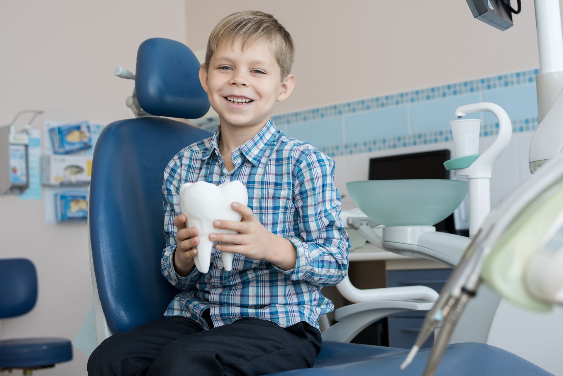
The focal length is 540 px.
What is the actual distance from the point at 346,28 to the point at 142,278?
2.03m

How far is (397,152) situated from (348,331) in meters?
1.46

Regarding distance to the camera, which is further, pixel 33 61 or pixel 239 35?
pixel 33 61

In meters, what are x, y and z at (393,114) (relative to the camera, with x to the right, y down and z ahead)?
(0.54, -0.35, 2.61)

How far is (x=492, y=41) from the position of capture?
7.68 feet

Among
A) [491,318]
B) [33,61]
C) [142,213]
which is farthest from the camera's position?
[33,61]

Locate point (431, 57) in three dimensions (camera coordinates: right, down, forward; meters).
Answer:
(0.69, -0.60, 2.50)

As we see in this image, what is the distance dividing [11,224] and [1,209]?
9 cm

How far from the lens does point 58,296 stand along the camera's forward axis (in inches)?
115

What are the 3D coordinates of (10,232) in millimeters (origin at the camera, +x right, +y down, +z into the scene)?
(-1388, 229, 2789)

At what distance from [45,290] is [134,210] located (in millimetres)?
2007

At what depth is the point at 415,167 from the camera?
239cm

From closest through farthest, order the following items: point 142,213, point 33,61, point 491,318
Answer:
point 491,318, point 142,213, point 33,61

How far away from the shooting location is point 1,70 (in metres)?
2.80

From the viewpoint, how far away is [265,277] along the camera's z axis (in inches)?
39.2

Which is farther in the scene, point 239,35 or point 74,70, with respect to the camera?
point 74,70

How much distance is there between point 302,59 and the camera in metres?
2.93

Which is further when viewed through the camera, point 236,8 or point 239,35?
point 236,8

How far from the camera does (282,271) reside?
2.99ft

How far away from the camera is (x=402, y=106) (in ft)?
8.46

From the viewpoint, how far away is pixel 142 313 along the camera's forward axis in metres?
1.09

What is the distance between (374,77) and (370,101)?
0.39 feet

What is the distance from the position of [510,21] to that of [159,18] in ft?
9.09
